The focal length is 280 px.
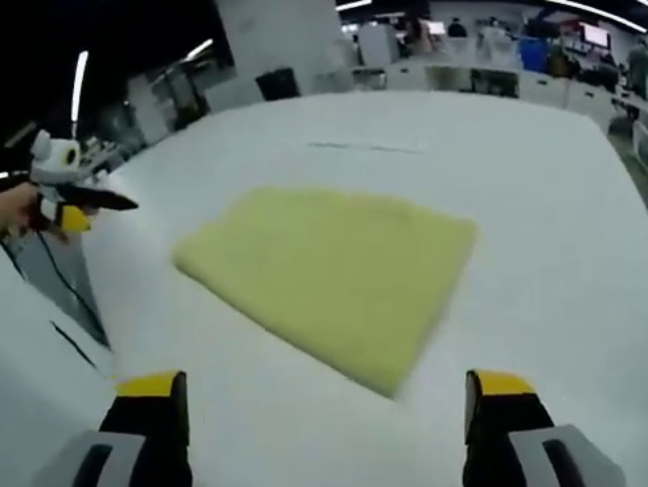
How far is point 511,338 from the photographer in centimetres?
18.4

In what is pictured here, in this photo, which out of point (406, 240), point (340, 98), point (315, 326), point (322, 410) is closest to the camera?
point (322, 410)

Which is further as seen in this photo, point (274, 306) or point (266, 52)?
point (266, 52)

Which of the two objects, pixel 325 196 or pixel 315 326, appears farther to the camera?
pixel 325 196

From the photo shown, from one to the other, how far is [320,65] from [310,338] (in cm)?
329.9

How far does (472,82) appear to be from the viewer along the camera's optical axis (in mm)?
3519

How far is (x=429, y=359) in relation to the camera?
0.195 meters

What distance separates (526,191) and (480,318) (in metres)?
0.242

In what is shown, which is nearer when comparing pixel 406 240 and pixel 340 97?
pixel 406 240

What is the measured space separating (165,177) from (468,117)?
92.9cm

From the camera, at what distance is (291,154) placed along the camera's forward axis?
0.621m

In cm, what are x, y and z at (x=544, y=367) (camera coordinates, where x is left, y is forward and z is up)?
(-17.3, 15.3, -9.5)

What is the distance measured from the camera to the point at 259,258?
1.119ft

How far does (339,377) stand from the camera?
7.93 inches

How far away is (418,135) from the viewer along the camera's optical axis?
0.550 meters

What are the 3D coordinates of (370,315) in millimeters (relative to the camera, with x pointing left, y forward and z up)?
(-41, 239, -63)

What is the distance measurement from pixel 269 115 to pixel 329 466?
3.984 ft

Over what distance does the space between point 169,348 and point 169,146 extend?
145.8 centimetres

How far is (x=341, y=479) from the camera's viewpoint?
0.137m

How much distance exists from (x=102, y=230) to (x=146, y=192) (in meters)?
0.193

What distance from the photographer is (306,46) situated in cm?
267.8

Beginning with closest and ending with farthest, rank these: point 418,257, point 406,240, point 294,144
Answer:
point 418,257 < point 406,240 < point 294,144

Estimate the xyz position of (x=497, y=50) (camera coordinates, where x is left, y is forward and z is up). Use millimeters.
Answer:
(-1361, 1505, 1540)
